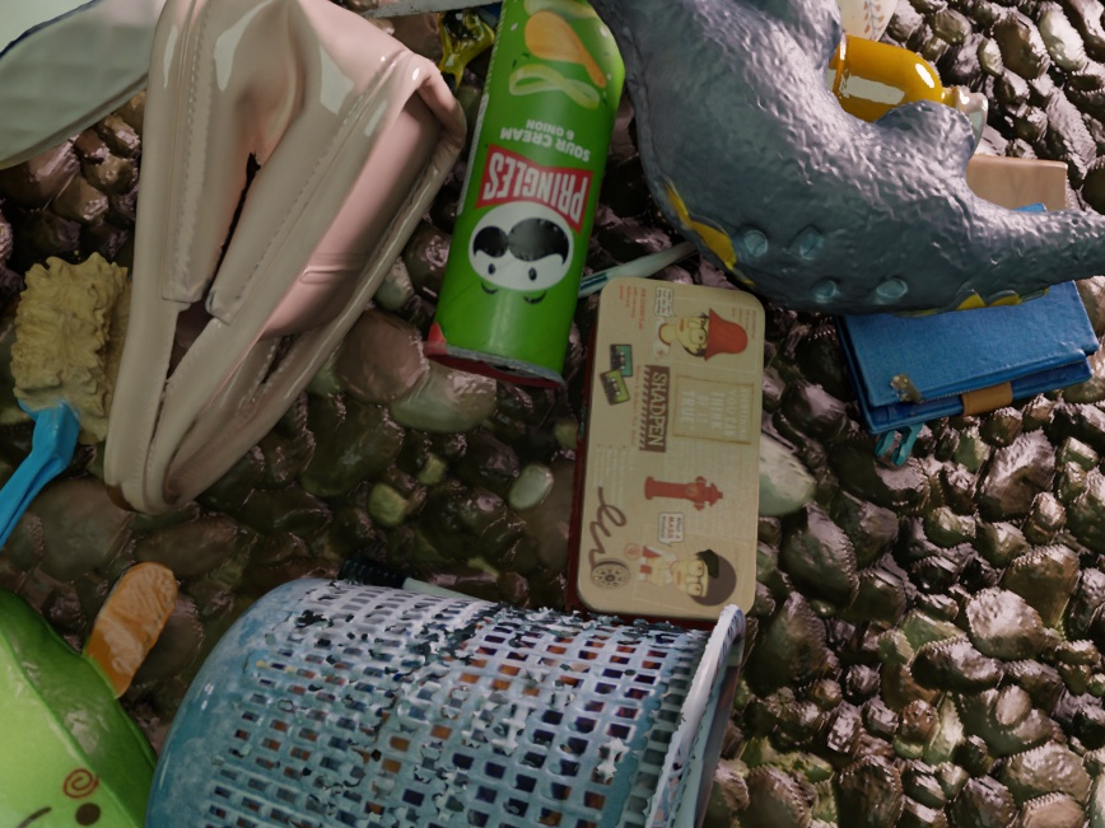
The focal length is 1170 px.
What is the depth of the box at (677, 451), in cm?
59.2
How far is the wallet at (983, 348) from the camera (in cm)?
63.4
